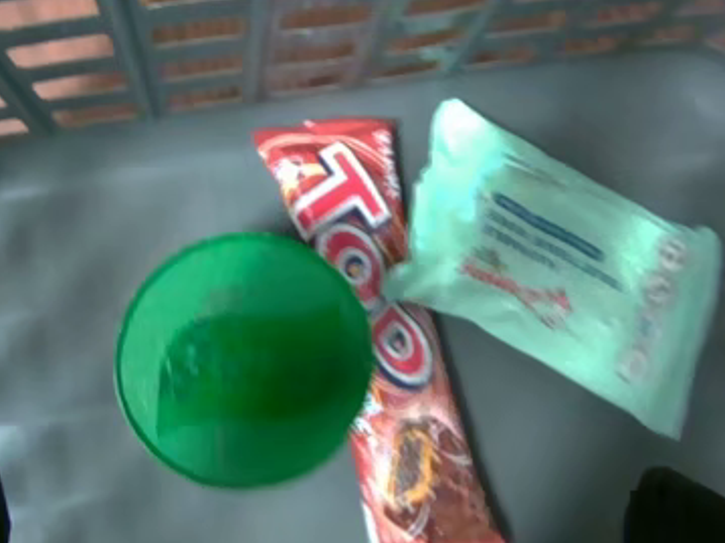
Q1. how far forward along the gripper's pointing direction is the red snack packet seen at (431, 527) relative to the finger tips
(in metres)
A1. 0.105 m.

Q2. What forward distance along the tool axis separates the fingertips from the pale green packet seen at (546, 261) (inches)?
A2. 5.7 in.

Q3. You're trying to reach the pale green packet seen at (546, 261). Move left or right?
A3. Right.

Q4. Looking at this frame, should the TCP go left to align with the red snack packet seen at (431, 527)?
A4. No.

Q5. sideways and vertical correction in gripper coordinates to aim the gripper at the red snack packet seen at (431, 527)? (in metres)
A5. Right by 0.045 m, down by 0.118 m.

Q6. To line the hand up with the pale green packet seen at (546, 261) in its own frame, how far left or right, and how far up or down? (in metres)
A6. Right by 0.085 m, down by 0.028 m.

